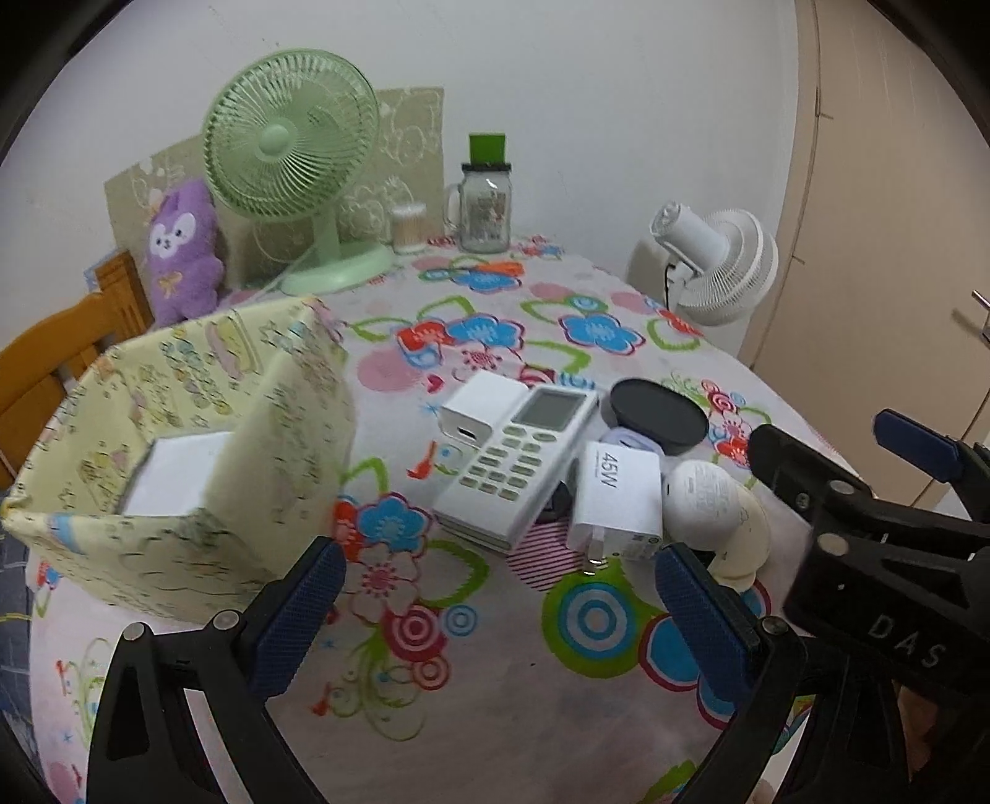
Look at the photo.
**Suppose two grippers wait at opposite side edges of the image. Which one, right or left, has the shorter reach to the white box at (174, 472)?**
left

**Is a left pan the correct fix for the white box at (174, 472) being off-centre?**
yes

